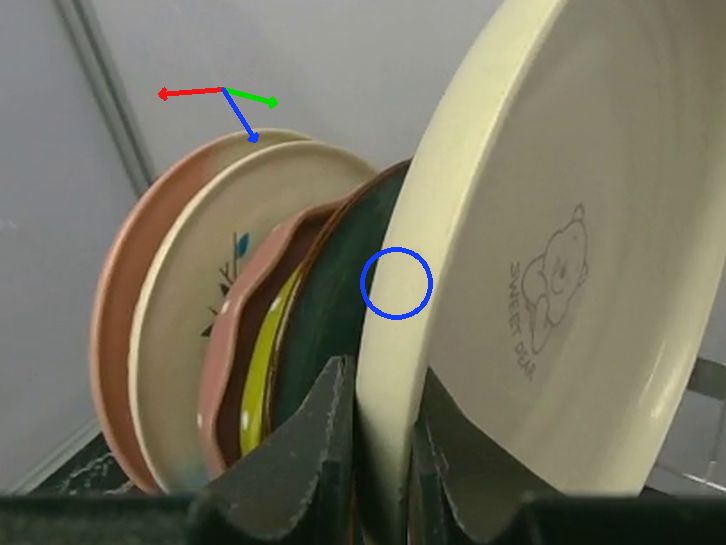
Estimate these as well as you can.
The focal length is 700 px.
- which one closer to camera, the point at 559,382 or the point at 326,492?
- The point at 326,492
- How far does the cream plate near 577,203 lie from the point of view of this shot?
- 20.3 cm
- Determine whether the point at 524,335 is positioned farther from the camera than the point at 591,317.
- No
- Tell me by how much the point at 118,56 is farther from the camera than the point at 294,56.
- 18.3 cm
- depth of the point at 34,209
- 87.3 cm
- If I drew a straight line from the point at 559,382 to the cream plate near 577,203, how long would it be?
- 5.8 cm
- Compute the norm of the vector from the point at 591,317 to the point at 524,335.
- 4.6 cm
